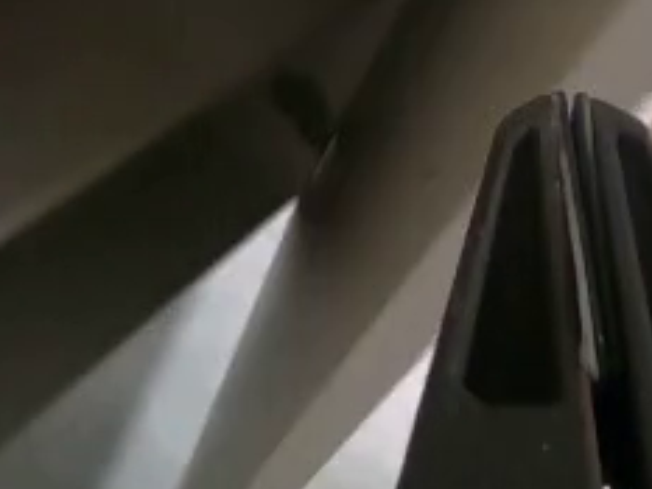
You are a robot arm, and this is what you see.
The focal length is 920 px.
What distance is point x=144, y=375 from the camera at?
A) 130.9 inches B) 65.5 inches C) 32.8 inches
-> C
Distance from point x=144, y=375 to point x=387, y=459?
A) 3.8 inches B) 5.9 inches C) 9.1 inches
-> C
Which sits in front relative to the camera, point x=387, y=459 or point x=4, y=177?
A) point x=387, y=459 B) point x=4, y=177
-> B
